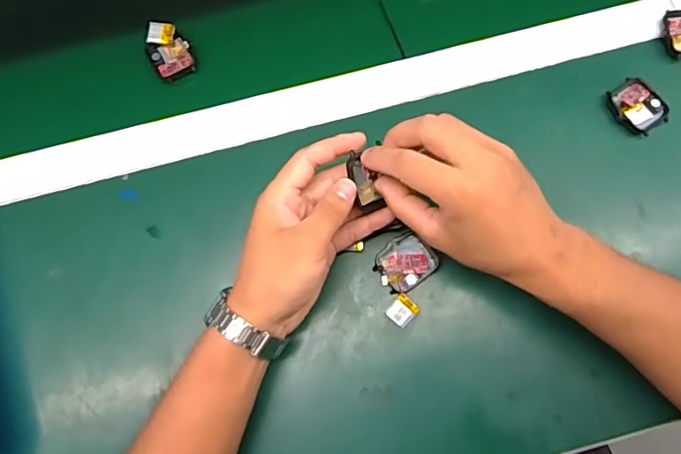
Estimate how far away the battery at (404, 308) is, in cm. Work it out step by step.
Edges: (411, 300), (392, 322)
True size ~ 2.2 cm
Size in pixels = sqrt((411 - 392)**2 + (322 - 300)**2) = 29 px
Focal length ~ 500 px
Distance from the camera = focal length * true size / size in pixels = 500 * 2.2 / 29 = 37.9 cm
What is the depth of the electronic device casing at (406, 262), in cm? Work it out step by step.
Edges: (382, 285), (430, 247)
True size ~ 4.8 cm
Size in pixels = sqrt((430 - 382)**2 + (285 - 247)**2) = 61 px
Distance from the camera = focal length * true size / size in pixels = 500 * 4.8 / 61 = 39.3 cm
